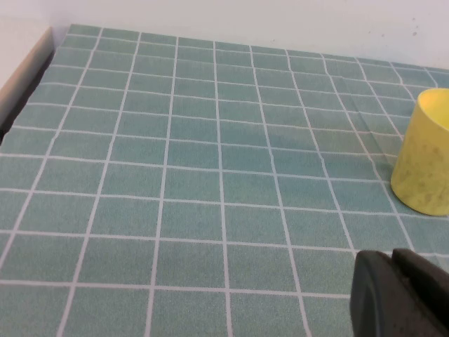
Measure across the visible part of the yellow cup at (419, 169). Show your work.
True size ≈ 9.7 cm
Endpoints: (419, 93), (419, 212)
Size in the image = 212 - 93 = 119 px
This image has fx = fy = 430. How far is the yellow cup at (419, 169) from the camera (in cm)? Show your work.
Distance = focal length × true size / size in the image = 430 × 9.7 / 119 = 35.1 cm
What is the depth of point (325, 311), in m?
0.273
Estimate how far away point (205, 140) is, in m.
0.398
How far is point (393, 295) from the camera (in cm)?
8.9
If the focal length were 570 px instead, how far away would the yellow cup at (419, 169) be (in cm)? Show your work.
Distance = focal length × true size / size in the image = 570 × 9.7 / 119 = 46.5 cm
